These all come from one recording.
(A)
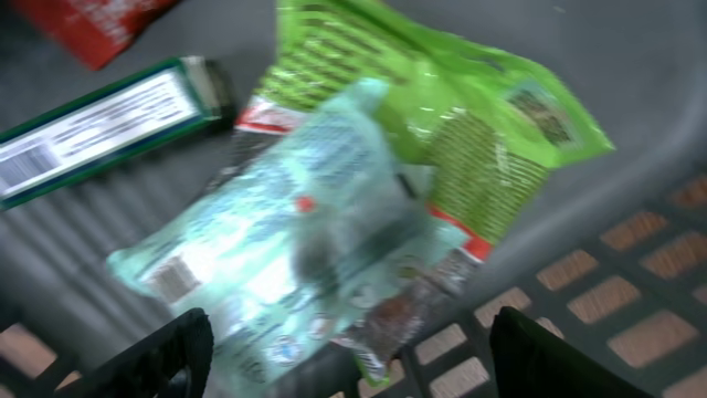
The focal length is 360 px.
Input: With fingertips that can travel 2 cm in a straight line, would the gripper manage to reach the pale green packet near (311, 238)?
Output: no
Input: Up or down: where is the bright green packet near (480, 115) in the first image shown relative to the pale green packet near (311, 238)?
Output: up
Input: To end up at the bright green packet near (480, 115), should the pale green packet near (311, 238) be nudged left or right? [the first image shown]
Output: right
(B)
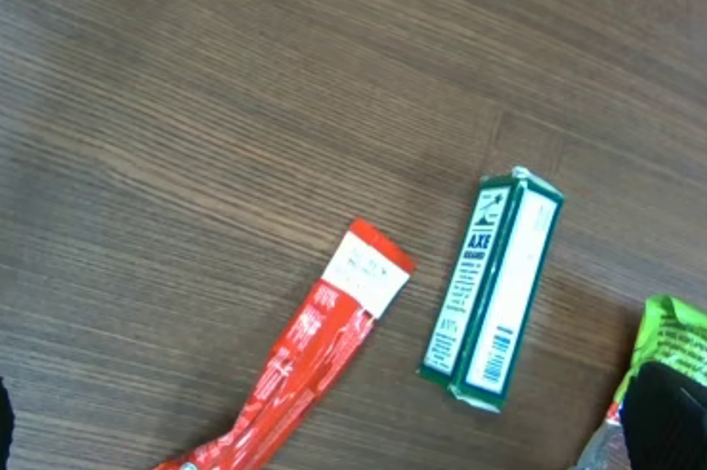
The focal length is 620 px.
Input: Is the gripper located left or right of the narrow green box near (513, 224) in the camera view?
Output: left
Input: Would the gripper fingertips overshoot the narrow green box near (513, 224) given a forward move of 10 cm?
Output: no
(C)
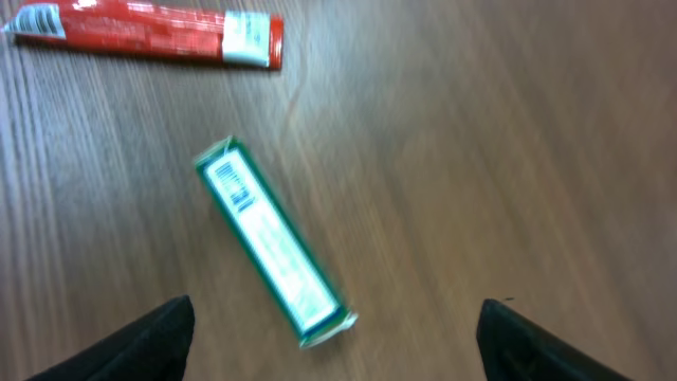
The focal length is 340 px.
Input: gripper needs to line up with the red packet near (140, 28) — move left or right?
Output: left
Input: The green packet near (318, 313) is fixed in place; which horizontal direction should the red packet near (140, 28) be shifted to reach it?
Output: right
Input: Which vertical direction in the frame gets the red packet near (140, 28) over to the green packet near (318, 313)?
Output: down
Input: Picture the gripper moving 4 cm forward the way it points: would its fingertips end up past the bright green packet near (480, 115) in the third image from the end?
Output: no
